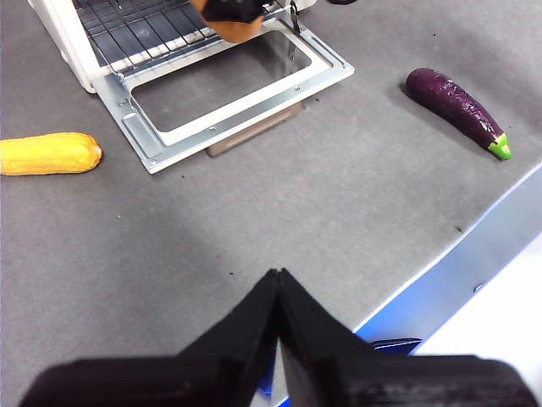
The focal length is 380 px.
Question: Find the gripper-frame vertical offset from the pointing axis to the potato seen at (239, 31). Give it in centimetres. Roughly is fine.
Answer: up by 10 centimetres

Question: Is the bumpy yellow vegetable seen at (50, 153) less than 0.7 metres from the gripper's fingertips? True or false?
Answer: true

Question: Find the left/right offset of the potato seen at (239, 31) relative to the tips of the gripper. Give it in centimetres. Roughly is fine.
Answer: left by 4 centimetres

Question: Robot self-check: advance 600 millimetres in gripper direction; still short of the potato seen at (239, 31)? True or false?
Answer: false

